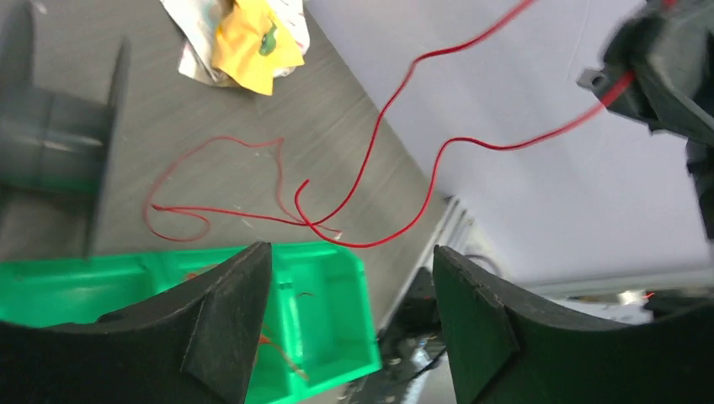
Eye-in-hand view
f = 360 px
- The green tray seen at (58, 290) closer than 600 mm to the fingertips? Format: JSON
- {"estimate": true}
